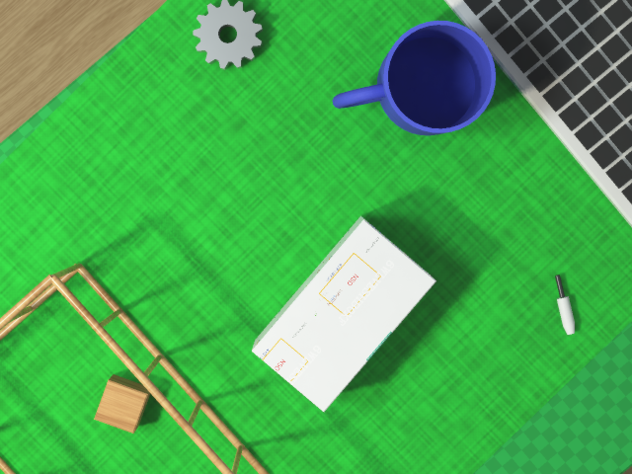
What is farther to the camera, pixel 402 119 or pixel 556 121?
pixel 556 121

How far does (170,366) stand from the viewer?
1.192 metres

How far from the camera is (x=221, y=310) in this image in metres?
1.196

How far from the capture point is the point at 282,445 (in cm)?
120.2

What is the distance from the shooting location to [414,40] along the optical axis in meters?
1.182

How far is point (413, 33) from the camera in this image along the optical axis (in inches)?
42.73

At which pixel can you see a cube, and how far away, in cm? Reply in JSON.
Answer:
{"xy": [122, 404], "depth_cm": 116.7}

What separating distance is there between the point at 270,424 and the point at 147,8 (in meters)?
0.845

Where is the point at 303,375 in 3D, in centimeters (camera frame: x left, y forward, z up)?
(0.9, 112.6, -10.1)

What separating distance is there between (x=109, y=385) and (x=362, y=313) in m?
0.203

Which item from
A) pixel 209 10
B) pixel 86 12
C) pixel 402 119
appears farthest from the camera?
pixel 86 12

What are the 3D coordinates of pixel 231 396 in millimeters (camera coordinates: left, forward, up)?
(66, 1200, -124)

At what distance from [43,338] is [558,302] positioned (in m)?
0.399

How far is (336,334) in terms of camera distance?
1124 millimetres

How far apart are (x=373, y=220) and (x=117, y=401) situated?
0.240 m

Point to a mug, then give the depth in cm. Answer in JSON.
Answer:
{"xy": [431, 80], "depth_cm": 118.4}

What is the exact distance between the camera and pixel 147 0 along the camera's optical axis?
1.908 meters

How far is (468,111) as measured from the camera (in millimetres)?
1167

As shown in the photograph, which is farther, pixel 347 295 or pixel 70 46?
pixel 70 46
